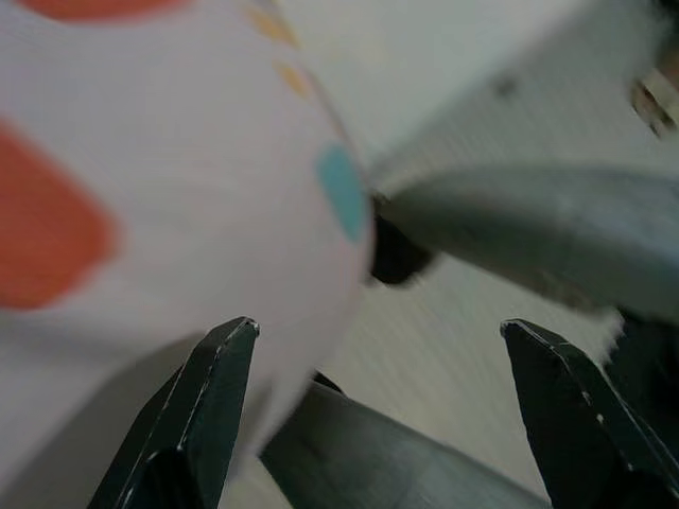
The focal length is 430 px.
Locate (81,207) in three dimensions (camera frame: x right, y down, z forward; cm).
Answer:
(-5.7, -1.0, 9.4)

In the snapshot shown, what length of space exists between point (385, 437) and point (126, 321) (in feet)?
0.717

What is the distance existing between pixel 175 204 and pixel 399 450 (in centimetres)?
22.4

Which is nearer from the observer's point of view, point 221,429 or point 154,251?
point 221,429

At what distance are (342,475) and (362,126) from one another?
0.833 feet

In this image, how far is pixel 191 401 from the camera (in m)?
0.076

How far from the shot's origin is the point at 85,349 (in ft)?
0.319

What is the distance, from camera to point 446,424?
85.6 centimetres

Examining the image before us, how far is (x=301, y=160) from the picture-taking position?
167mm

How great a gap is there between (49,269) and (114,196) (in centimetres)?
2.2

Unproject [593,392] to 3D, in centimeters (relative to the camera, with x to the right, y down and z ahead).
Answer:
(4.5, 2.5, 7.8)

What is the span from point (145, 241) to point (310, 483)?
0.224 metres

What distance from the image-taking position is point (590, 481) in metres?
0.074

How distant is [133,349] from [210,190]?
0.155 ft

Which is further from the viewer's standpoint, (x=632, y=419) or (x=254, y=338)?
(x=254, y=338)

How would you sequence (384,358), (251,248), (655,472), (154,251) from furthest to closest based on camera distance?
(384,358) > (251,248) > (154,251) > (655,472)

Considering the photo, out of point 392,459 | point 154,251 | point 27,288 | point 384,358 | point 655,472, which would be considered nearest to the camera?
point 655,472

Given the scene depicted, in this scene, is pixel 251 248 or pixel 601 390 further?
pixel 251 248

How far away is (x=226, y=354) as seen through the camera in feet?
0.297

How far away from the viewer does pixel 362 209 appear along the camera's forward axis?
0.753ft

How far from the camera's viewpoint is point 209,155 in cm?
12.5

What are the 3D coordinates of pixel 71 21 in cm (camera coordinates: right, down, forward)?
(-6.3, -5.4, 10.0)

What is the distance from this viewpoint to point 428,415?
2.769ft
